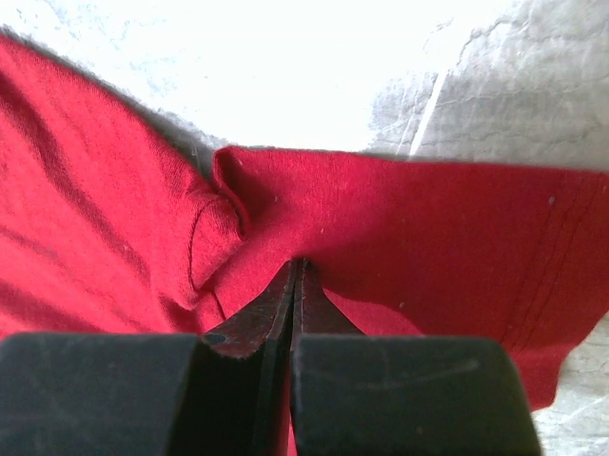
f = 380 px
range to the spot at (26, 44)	14.4cm
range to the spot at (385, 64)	9.7cm
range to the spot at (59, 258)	22.8cm
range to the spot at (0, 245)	24.5cm
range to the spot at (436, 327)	13.8cm
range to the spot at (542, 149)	9.3cm
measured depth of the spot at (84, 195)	17.9cm
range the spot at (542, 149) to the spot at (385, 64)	4.5cm
